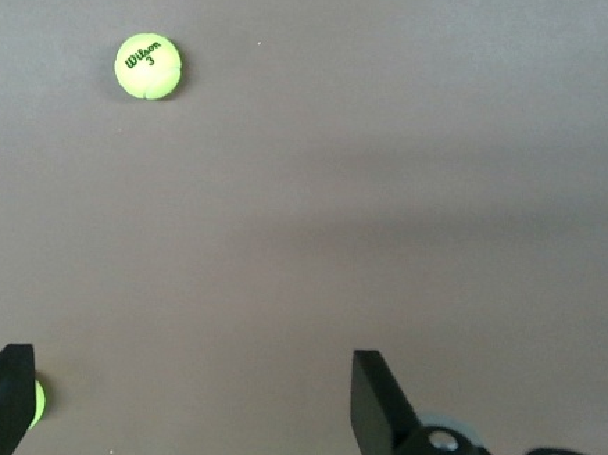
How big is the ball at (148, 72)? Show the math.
Actual span ≈ 6.6 cm
Endpoints: (148, 33), (148, 99)
Span in pixels = 99 - 33 = 66 px
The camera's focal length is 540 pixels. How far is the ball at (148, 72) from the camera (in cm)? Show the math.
Distance = focal length × actual span / span in pixels = 540 × 6.6 / 66 = 54.0 cm
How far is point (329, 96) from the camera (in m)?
0.607
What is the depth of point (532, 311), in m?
0.650
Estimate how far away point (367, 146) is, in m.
0.616
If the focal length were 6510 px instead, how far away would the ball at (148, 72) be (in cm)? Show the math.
Distance = focal length × actual span / span in pixels = 6510 × 6.6 / 66 = 651.0 cm
